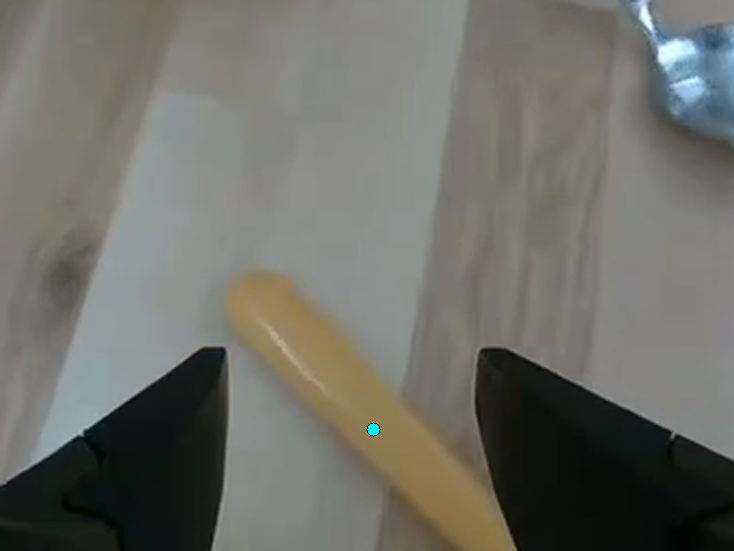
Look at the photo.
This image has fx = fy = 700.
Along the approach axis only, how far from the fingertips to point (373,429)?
about 49 millimeters
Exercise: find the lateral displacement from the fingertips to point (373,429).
right 10 millimeters
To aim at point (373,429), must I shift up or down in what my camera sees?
down
